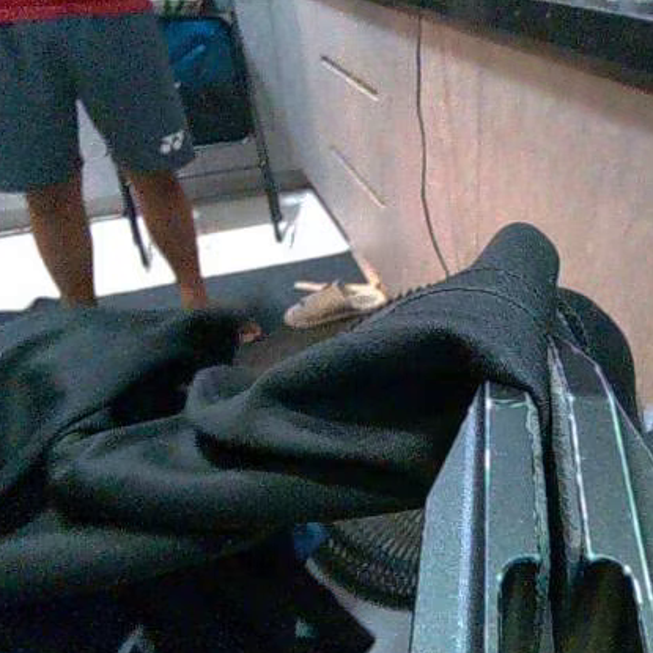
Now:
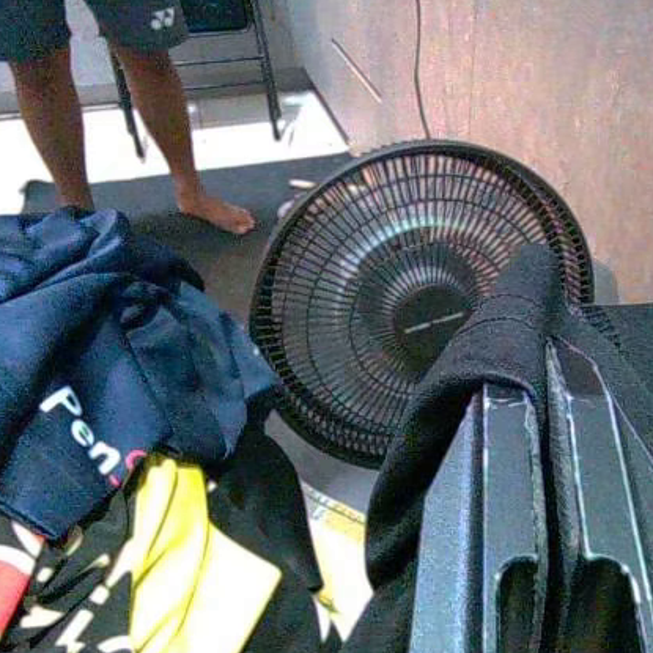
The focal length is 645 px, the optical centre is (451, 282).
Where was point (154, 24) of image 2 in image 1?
[164, 148]
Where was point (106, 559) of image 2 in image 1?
out of view
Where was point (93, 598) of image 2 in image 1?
out of view
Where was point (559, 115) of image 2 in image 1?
[570, 238]
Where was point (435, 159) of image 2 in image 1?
hidden
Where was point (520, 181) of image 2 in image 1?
hidden
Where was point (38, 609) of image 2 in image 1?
out of view
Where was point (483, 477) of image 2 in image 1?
on the gripper
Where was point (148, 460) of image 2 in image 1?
out of view
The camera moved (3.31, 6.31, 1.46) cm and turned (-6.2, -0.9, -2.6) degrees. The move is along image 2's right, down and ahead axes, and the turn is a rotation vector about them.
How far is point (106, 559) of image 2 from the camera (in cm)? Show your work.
Same point in image 1: out of view, so can't triangulate
Depth ≈ 25.0 cm
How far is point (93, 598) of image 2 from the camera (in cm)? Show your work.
Same point in image 1: out of view, so can't triangulate
Depth ≈ 24.3 cm
